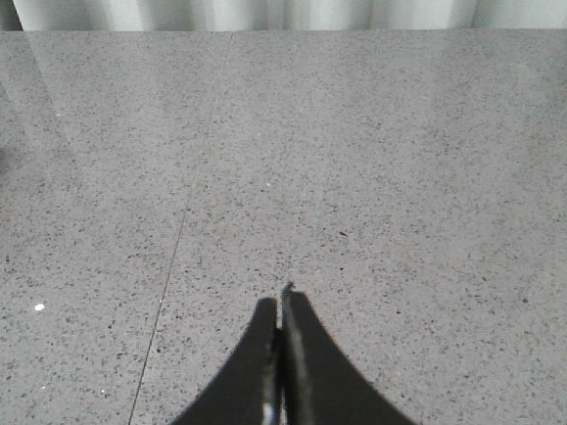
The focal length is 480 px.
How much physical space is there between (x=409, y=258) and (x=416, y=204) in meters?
0.058

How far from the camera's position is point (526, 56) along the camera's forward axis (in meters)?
0.560

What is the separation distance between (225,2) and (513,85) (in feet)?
1.155

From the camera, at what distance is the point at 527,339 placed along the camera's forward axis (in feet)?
0.980

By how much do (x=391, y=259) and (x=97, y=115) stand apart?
323 mm

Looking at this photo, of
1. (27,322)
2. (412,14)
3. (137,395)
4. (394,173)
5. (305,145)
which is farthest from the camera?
(412,14)

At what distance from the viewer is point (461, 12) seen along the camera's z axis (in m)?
0.619

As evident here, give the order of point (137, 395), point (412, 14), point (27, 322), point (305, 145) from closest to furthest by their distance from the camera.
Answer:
1. point (137, 395)
2. point (27, 322)
3. point (305, 145)
4. point (412, 14)

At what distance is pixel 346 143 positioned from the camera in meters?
0.442

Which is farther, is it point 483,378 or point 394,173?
point 394,173

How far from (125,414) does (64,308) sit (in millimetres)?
88

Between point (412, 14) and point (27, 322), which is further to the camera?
point (412, 14)

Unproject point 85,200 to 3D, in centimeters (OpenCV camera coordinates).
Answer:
(-16.1, -1.0, 39.0)

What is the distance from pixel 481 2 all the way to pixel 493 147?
29.4 centimetres

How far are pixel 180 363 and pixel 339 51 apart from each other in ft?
1.386

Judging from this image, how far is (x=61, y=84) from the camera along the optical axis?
0.524 metres

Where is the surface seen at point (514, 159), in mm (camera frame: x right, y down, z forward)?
(200, -46, 424)

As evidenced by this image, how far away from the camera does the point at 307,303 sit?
107mm

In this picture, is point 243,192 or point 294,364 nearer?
point 294,364

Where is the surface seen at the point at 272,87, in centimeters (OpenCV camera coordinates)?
(-1.2, -13.5, 51.6)

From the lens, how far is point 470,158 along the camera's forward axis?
0.426m

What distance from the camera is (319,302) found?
1.044 feet

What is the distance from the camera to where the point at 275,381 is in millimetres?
83
